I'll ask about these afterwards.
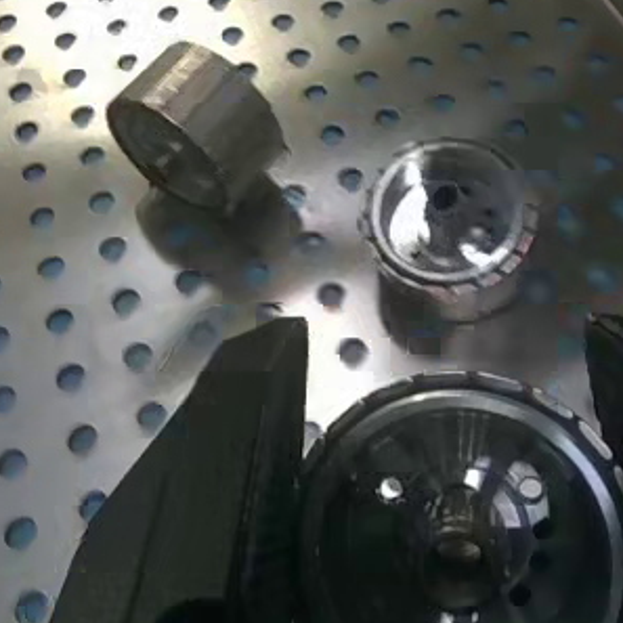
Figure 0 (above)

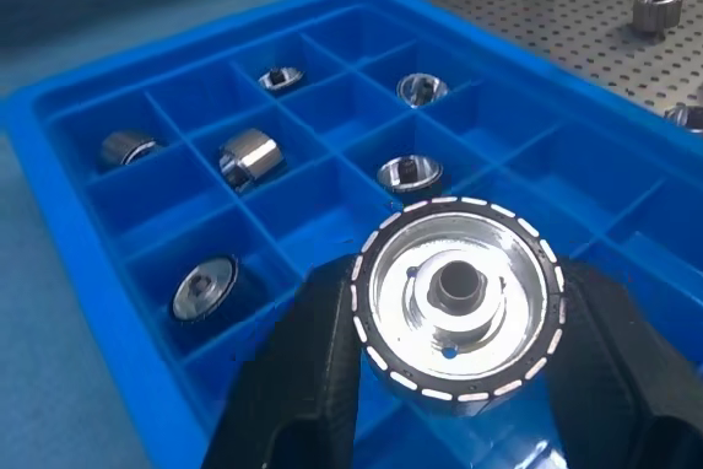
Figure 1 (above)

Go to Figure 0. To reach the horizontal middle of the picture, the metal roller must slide right.
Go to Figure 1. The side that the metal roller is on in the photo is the right.
